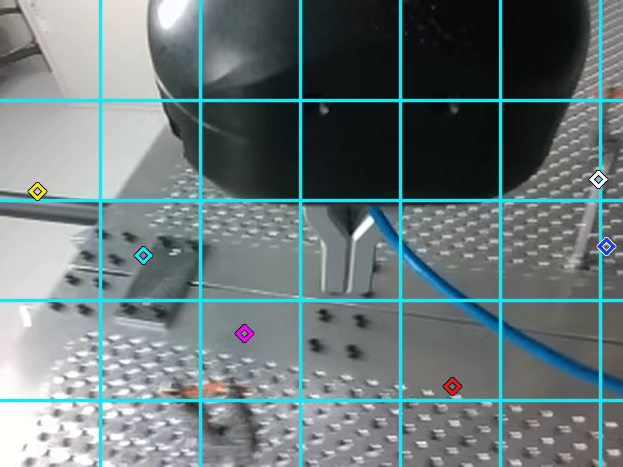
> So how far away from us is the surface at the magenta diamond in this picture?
0.483 m
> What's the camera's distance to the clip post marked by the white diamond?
0.437 m
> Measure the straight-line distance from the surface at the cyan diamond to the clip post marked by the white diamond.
0.394 m
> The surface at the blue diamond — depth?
0.506 m
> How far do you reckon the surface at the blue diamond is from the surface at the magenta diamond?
0.314 m
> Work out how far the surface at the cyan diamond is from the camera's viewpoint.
0.561 m
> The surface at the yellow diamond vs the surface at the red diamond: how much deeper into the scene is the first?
1.386 m
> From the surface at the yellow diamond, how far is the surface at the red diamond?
1.692 m
